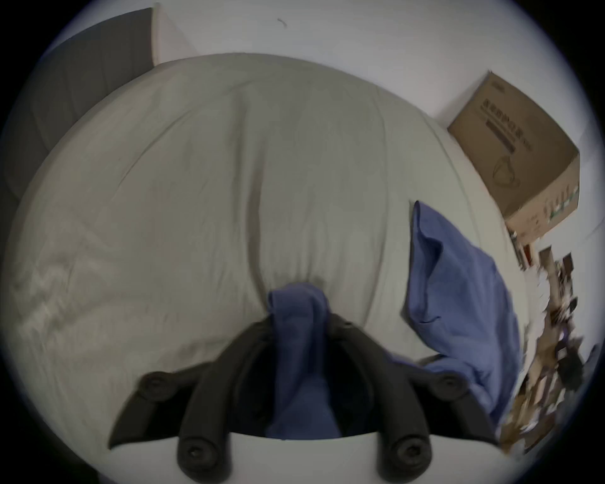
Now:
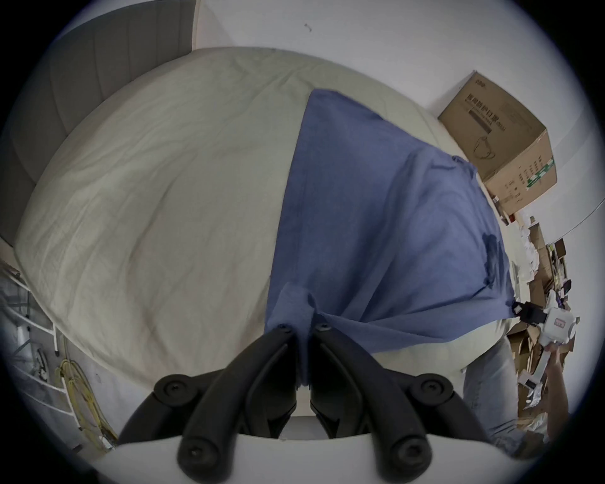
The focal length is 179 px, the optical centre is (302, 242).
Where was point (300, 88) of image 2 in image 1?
[221, 122]
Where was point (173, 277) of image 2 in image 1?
out of view
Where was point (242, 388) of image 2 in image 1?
on the gripper
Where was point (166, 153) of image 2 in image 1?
out of view
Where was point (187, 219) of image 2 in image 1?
out of view
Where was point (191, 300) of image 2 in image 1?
out of view
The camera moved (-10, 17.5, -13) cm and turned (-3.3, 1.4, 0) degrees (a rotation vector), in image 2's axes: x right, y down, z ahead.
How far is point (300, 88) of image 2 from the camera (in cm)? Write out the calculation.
Same point in image 1: (221, 122)
Lens distortion: too large to triangulate
Depth by eye: about 29.5 cm
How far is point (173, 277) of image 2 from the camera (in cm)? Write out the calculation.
Same point in image 1: out of view, so can't triangulate
Depth by eye: about 12.4 cm
